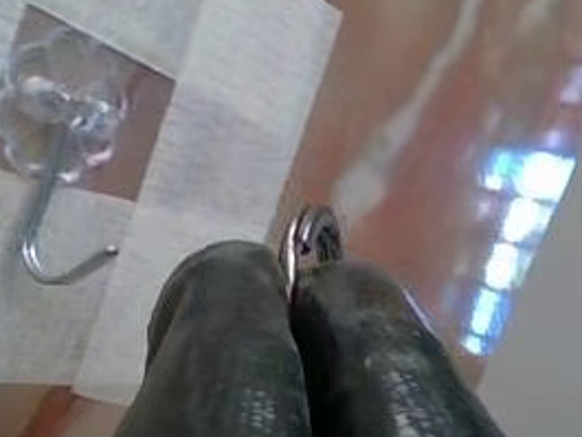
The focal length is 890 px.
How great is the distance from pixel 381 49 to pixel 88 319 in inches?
3.37

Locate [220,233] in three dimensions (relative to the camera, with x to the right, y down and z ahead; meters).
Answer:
(-0.014, 0.003, 0.170)

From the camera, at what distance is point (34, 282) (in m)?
0.141

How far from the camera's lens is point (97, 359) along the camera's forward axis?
6.18 inches

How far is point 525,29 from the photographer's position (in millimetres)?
230

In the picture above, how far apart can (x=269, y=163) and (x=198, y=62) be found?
2.9 cm

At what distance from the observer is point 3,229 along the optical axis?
13.3cm

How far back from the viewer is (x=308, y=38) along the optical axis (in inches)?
6.83

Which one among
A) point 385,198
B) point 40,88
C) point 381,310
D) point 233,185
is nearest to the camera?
point 381,310

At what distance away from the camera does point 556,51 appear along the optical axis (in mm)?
242

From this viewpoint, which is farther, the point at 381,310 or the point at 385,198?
the point at 385,198

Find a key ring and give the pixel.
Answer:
(312, 240)

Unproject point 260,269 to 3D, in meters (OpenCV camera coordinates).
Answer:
(-0.003, 0.005, 0.093)

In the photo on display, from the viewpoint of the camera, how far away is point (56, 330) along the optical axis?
5.81 inches

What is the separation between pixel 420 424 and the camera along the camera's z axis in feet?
0.208

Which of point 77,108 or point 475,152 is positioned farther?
point 475,152

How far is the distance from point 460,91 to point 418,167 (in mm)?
21
